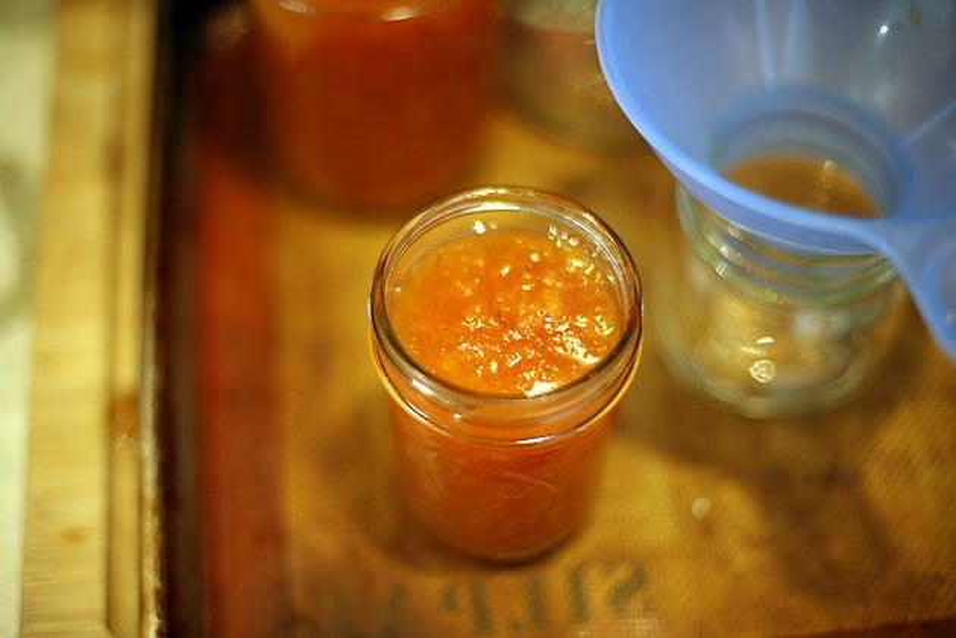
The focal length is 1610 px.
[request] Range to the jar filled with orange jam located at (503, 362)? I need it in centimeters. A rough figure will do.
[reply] 41
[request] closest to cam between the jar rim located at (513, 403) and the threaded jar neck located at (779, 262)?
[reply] jar rim
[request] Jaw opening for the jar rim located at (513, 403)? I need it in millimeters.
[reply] 70
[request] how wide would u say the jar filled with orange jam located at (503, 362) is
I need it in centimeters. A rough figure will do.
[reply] 7
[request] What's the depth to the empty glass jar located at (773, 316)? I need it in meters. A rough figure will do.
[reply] 0.48
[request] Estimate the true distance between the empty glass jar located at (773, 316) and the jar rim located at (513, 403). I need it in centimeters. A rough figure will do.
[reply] 13
